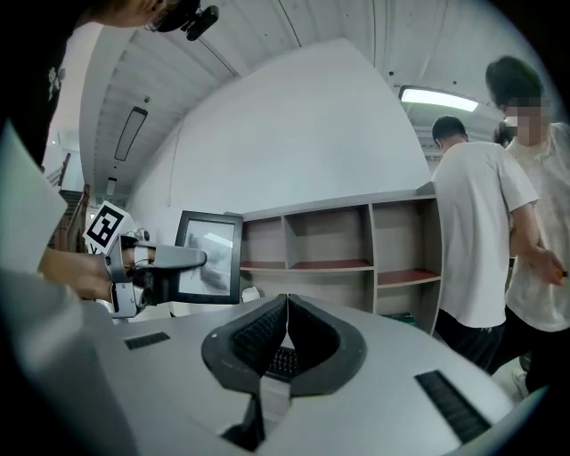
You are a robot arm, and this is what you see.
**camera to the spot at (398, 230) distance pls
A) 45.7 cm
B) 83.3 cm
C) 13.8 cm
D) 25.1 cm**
A

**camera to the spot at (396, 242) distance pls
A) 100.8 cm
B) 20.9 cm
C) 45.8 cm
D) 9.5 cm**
C

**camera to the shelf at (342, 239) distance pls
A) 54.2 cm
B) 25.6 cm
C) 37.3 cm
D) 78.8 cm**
A

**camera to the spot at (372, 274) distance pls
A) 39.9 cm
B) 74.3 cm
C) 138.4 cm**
A

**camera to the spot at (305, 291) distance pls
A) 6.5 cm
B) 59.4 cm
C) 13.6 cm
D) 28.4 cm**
B

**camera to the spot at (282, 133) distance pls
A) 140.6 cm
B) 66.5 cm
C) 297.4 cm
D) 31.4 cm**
B

